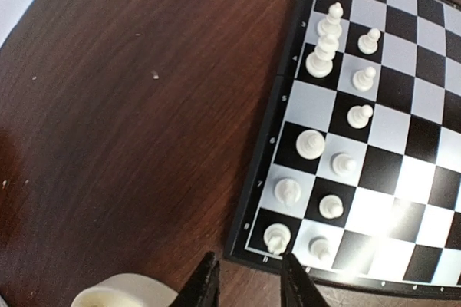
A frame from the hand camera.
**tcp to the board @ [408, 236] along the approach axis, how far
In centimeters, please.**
4.9

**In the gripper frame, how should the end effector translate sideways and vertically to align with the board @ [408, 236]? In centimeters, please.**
right 12.0, then down 5.2

